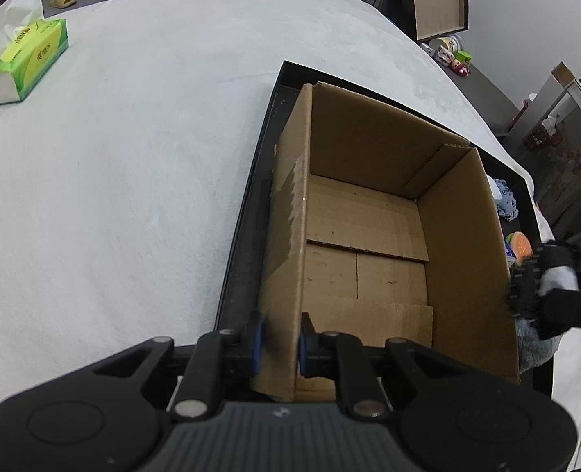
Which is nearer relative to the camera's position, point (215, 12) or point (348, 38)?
point (215, 12)

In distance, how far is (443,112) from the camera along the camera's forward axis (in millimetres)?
447

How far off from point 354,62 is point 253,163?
0.326 meters

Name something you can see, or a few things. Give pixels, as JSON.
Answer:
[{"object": "black tray", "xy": [243, 235]}, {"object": "green tissue box", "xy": [22, 61]}]

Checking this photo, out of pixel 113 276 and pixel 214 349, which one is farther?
pixel 113 276

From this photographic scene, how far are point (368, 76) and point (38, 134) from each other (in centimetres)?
46.0

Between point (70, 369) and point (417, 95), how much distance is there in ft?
1.884

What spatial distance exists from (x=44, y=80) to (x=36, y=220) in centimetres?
23.5

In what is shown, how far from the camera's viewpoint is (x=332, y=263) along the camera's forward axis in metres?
0.238

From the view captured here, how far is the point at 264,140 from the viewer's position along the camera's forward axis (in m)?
0.290

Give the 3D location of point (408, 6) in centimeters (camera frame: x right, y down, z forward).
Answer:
(30.4, -58.3, 56.5)

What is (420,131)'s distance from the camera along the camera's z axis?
0.695 ft

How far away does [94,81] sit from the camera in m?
0.281

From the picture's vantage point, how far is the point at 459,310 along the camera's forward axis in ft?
0.679

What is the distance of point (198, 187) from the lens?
251 millimetres

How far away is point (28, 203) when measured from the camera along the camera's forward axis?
20.1 cm

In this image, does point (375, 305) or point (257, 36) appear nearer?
point (375, 305)

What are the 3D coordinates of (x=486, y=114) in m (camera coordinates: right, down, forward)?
(0.489, -0.306, 0.599)
